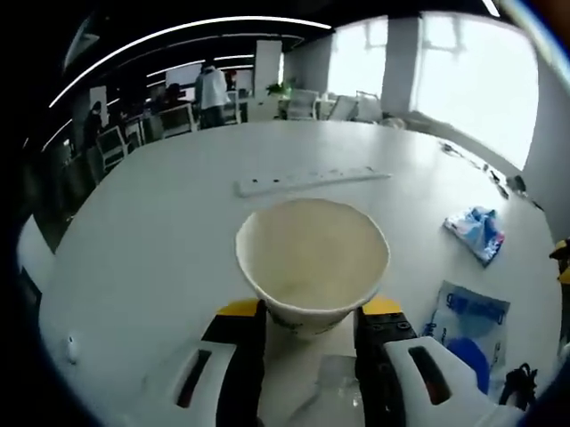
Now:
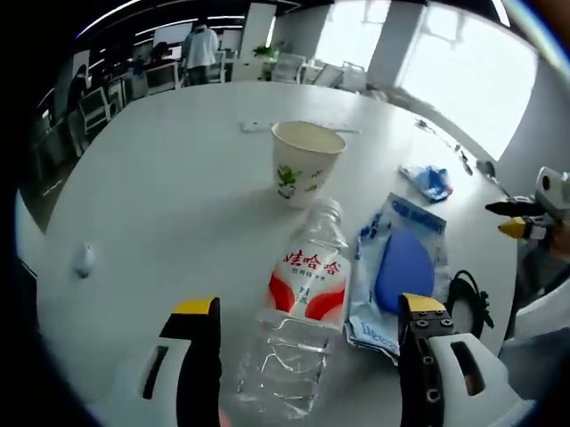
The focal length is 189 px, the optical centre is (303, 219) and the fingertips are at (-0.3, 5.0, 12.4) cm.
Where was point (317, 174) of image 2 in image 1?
[329, 325]
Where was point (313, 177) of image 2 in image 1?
[324, 327]
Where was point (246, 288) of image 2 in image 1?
out of view
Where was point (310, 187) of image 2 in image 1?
[321, 331]
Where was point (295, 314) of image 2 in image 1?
out of view
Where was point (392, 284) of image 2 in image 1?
out of view
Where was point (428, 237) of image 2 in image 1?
[488, 332]
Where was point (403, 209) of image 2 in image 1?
[461, 302]
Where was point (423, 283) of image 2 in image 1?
out of view
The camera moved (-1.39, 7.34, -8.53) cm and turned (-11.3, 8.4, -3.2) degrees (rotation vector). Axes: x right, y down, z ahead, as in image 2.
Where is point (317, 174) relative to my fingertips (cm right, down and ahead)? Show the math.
In image 1: (329, 325)
Lens distortion: significant, but it mostly cancels in the depth
Without the rotation = (329, 325) rotated by (11.3, -8.4, 3.2) degrees = (296, 280)
Parallax in y = 280 − 174 = 106 px
Pixels from centre = 280 − 219 = 61 px
Depth = (focal length × move down − pixels from centre × move ahead) / parallax = (189 × 7.34 − 61 × (-8.53)) / 106 = (1387.26 − (-520.33)) / 106 = 1907.59 / 106 = 18.0 cm
Right of the camera = (x − centre x) × depth / focal length = (317 − 303) × 18.0 / 189 = 1.3 cm
Down from the camera = (y − centre y) × depth / focal length = (174 − 219) × 18.0 / 189 = -4.3 cm
Offset = (right, down, depth) − fingertips = (1.3, -4.3, 18.0) − (-0.3, 5.0, 12.4) = (1.6, -9.3, 5.6) cm
Between the fingers? no
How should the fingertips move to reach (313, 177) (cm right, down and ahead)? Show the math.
In image 1: (324, 327)
Lens distortion: significant, but it mostly cancels in the depth
Without the rotation = (324, 327) rotated by (11.3, -8.4, 3.2) degrees = (291, 282)
Parallax in y = 282 − 177 = 105 px
Pixels from centre = 282 − 219 = 63 px
Depth = (focal length × move down − pixels from centre × move ahead) / parallax = (189 × 7.34 − 63 × (-8.53)) / 105 = (1387.26 − (-537.39)) / 105 = 1924.65 / 105 = 18.3 cm
Right of the camera = (x − centre x) × depth / focal length = (313 − 303) × 18.3 / 189 = 1.0 cm
Down from the camera = (y − centre y) × depth / focal length = (177 − 219) × 18.3 / 189 = -4.1 cm
Offset = (right, down, depth) − fingertips = (1.0, -4.1, 18.3) − (-0.3, 5.0, 12.4) = (1.3, -9.1, 5.9) cm
Between the fingers? no
